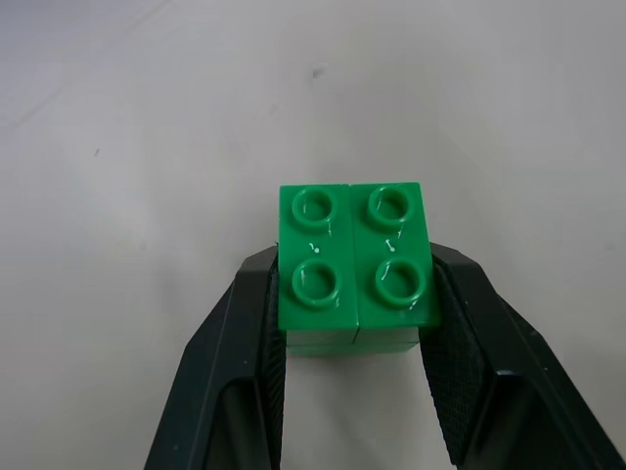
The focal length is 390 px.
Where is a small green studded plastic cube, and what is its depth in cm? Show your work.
Position in the image: (318, 313)
Edges: (279, 265), (354, 265)
Span in the image = 354 - 279 = 75 px
Actual span: about 1.6 cm
Depth = focal length * actual span / span in the image = 390 * 1.6 / 75 = 8.3 cm
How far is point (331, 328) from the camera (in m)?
0.07
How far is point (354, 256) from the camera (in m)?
0.08
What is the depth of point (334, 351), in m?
0.10
